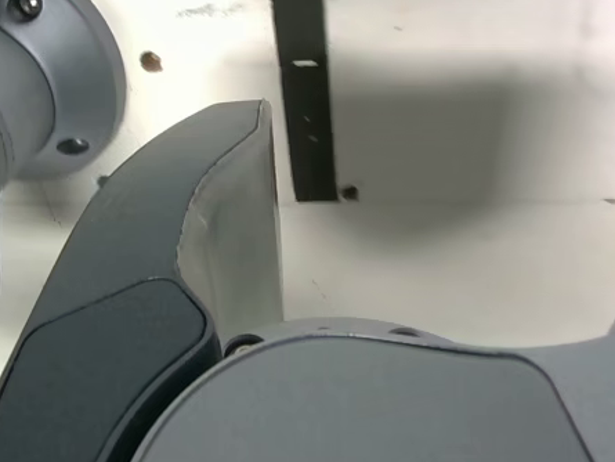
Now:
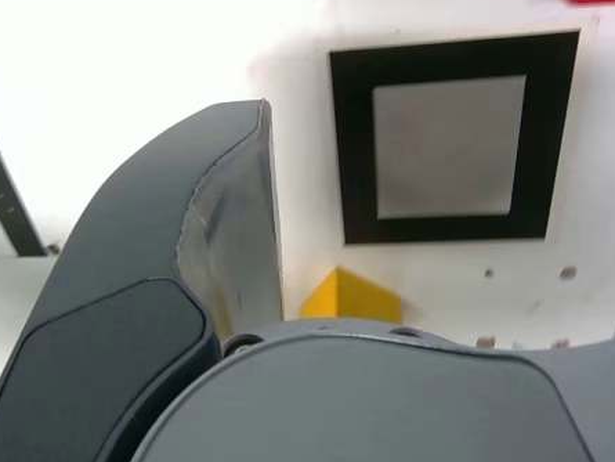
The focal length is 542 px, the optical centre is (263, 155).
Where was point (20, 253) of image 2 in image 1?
[299, 198]
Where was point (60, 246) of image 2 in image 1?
[360, 189]
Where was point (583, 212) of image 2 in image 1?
out of view
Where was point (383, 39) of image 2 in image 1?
out of view
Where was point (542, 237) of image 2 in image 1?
out of view
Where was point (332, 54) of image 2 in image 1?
out of view
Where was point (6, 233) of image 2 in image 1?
[292, 169]
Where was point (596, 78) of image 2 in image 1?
out of view
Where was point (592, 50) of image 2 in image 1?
out of view
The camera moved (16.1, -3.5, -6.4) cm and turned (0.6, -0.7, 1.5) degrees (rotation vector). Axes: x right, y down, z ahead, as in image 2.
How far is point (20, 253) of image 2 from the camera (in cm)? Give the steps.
Same point in image 1: (299, 198)
Lens distortion: small
Without the rotation = (299, 198) rotated by (-0.6, 0.7, -1.5) degrees = (307, 203)
Shift in x = 307 - 20 = 287 px
Pixels from centre = 307 - 263 = 44 px
Depth = (focal length × move right - pixels from centre × move ahead) / shift = (542 × 16.1 - 44 × (-6.4)) / 287 = (8726.2 - (-281.6)) / 287 = 9007.8 / 287 = 31.4 cm
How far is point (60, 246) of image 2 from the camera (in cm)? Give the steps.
Same point in image 1: (360, 189)
Lens distortion: small
Without the rotation = (360, 189) rotated by (-0.6, 0.7, -1.5) degrees = (368, 192)
Shift in x = 368 - 60 = 308 px
Pixels from centre = 368 - 263 = 105 px
Depth = (focal length × move right - pixels from centre × move ahead) / shift = (542 × 16.1 - 105 × (-6.4)) / 308 = (8726.2 - (-672)) / 308 = 9398.2 / 308 = 30.5 cm
